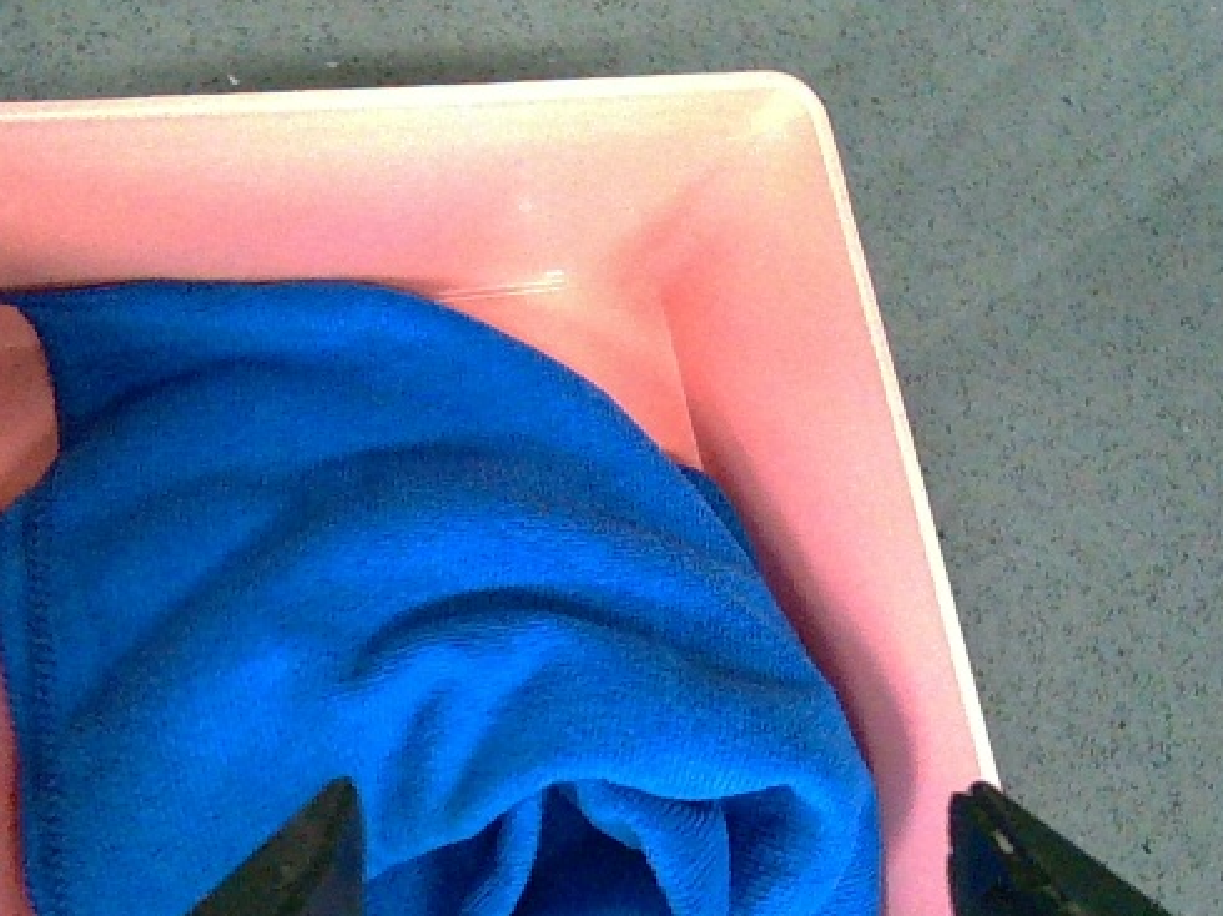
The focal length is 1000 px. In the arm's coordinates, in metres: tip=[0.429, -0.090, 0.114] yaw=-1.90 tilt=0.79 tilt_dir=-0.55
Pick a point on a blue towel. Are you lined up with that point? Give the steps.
Blue towel: pixel (408, 700)
Spot straight below the gripper: (447, 820)
Offset right in the picture ≈ -0.011 m
Offset up in the picture ≈ 0.029 m
Picture right, in the arm's axes = (cos(yaw), sin(yaw)) = (cos(-1.90), sin(-1.90)) = (-0.323, -0.946)
Picture up, in the arm's axes = (-sin(yaw), cos(yaw)) = (0.946, -0.323)
Move = offset right × picture right + offset up × picture up = -0.011 × (-0.323, -0.946) + 0.029 × (0.946, -0.323) = (0.031, 0.001) m
New position = tip + move = (0.429, -0.090) + (0.031, 0.001) = (0.460, -0.089) m
Length of the move = √(0.031² + 0.001²) = 0.031 m
Lined up (within 0.02 m)? 0.031 ≥ 0.02, so no
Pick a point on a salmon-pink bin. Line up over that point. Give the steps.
Salmon-pink bin: pixel (335, 153)
Spot straight below the gripper: (447, 820)
Offset right in the picture ≈ -0.038 m
Offset up in the picture ≈ 0.158 m
Picture right, in the arm's axes = (cos(yaw), sin(yaw)) = (cos(-1.90), sin(-1.90)) = (-0.323, -0.946)
Picture up, in the arm's axes = (-sin(yaw), cos(yaw)) = (0.946, -0.323)
Move = offset right × picture right + offset up × picture up = -0.038 × (-0.323, -0.946) + 0.158 × (0.946, -0.323) = (0.162, -0.015) m
New position = tip + move = (0.429, -0.090) + (0.162, -0.015) = (0.591, -0.105) m
Length of the move = √(0.162² + (-0.015)²) = 0.163 m
Lined up to begin with (within 0.02 m)? 0.163 ≥ 0.02, so no
